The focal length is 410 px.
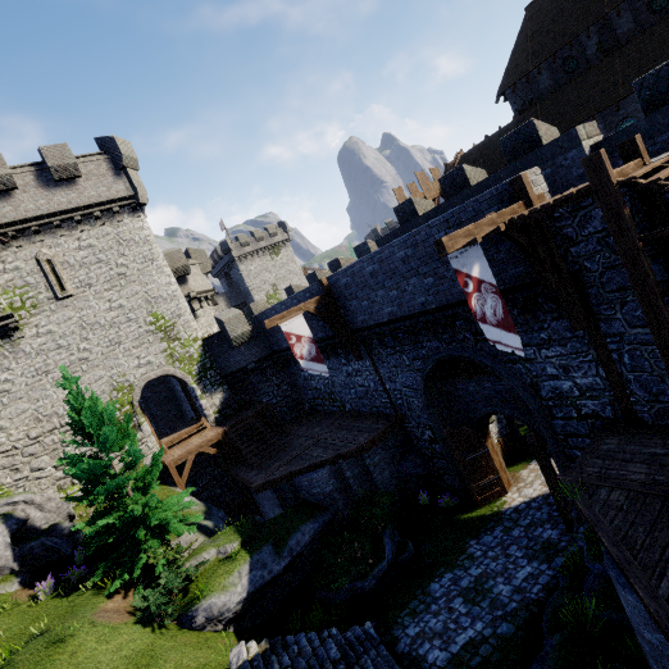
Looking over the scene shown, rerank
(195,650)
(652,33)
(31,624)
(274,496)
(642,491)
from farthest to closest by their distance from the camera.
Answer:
(652,33) → (274,496) → (31,624) → (195,650) → (642,491)

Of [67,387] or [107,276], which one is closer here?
[67,387]

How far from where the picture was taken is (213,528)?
1866 cm

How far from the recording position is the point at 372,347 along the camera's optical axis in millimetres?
18132

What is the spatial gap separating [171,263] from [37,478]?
48.1 feet

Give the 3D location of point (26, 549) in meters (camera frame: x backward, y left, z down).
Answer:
(-15.84, 11.31, 7.83)

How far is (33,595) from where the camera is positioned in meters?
14.7

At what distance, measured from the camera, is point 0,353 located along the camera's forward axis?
2059 centimetres

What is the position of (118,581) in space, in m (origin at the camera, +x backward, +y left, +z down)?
(-14.21, 7.12, 8.11)

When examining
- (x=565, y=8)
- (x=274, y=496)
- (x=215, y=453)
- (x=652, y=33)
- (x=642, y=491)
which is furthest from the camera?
(x=565, y=8)

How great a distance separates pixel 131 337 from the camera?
23.5m

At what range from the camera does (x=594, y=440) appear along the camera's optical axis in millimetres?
10524

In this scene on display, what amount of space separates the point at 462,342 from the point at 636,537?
24.2 feet

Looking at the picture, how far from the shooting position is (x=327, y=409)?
24.6m

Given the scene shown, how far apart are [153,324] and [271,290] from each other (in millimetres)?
39341

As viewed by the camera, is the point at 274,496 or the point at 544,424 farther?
the point at 274,496

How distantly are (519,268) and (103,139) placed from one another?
79.8 ft

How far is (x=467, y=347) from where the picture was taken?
545 inches

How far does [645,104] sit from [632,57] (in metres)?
23.3

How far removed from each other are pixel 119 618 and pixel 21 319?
1547 cm

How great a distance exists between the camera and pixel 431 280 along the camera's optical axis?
13.1 meters

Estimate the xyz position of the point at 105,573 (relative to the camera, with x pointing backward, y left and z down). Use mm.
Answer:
(-15622, 8292, 8636)
